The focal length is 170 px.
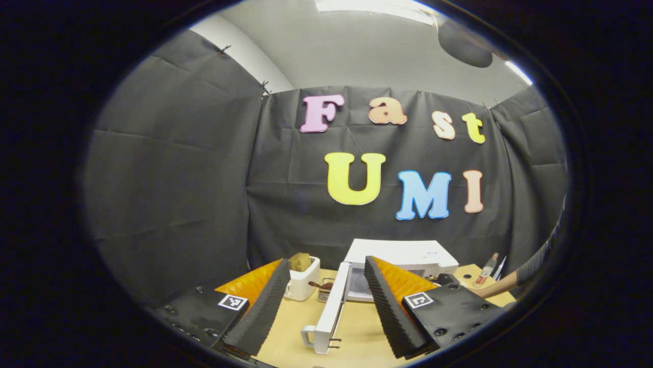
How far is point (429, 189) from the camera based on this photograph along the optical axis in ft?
2.653

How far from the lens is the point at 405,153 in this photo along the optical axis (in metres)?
0.887

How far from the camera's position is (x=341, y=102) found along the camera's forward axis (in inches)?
40.91

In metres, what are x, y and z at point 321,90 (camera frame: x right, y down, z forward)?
(-0.036, -0.875, 1.093)

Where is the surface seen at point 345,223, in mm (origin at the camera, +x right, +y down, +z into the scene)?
(112, 240, 910)

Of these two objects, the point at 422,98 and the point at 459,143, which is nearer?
the point at 459,143

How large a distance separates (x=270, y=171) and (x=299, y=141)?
299 mm

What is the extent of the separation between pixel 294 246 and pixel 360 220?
454 mm

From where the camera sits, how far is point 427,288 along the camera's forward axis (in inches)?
2.88

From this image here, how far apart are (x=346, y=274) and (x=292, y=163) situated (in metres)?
0.786

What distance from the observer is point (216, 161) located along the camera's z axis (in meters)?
0.736

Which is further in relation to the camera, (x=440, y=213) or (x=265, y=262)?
(x=265, y=262)

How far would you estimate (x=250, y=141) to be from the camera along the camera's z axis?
3.233ft

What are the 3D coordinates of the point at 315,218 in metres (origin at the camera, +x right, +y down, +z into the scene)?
(-0.063, 0.212, 0.942)

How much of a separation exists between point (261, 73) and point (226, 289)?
8.909 feet

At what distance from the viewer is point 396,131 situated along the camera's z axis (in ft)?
3.012

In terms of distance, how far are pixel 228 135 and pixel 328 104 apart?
736mm

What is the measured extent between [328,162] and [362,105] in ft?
1.822

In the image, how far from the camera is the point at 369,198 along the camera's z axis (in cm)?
88.3

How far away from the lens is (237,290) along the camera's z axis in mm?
77

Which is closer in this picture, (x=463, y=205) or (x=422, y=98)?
(x=463, y=205)
